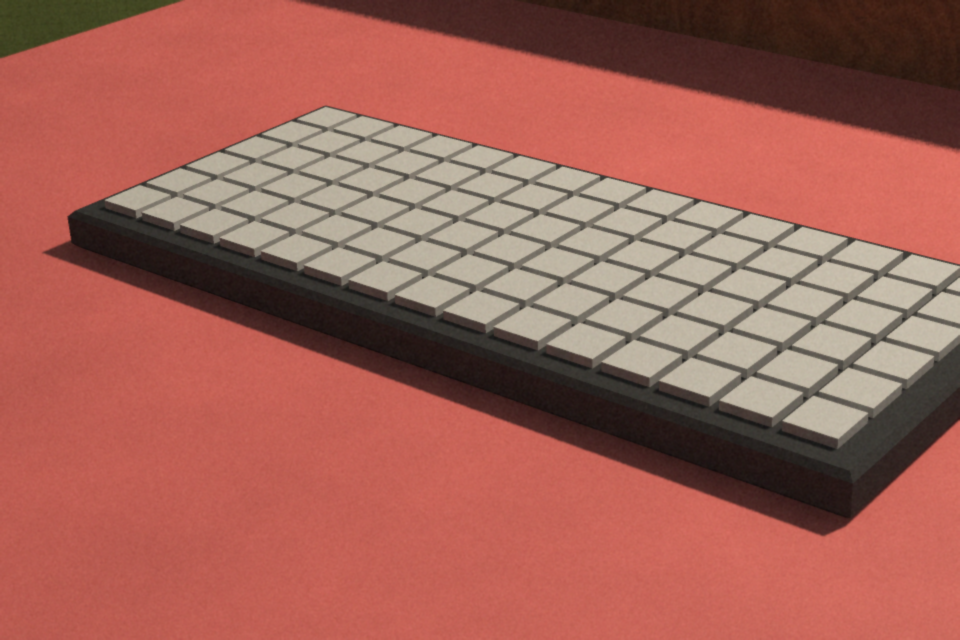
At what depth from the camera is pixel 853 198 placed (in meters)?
0.624

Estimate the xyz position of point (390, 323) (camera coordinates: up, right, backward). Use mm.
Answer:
(-1, -27, -522)

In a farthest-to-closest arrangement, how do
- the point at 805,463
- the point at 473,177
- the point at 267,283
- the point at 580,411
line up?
the point at 473,177
the point at 267,283
the point at 580,411
the point at 805,463

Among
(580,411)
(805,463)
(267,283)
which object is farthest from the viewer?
(267,283)

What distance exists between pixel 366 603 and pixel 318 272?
15.6cm

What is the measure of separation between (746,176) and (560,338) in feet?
0.574

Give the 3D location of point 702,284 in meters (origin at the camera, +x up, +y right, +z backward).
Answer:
(0.011, 0.067, -0.527)

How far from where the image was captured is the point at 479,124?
2.319ft

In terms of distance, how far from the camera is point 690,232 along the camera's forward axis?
1.844ft

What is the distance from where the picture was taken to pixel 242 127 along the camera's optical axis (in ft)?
2.345

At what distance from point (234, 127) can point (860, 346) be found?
31.8 cm

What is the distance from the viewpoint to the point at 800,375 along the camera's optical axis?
475mm

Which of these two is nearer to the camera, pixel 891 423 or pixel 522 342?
pixel 891 423

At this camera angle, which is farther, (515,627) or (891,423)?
(891,423)

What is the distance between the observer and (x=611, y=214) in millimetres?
577

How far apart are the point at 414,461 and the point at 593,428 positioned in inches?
2.01

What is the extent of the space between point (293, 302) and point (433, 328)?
0.055m

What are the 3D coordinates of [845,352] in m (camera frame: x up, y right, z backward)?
(-0.009, 0.101, -0.485)

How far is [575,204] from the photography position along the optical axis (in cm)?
58.6

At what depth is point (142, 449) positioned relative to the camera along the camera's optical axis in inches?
19.17

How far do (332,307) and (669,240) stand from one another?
0.109 m

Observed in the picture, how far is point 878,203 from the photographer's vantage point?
61.9 centimetres

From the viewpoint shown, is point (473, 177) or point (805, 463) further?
point (473, 177)
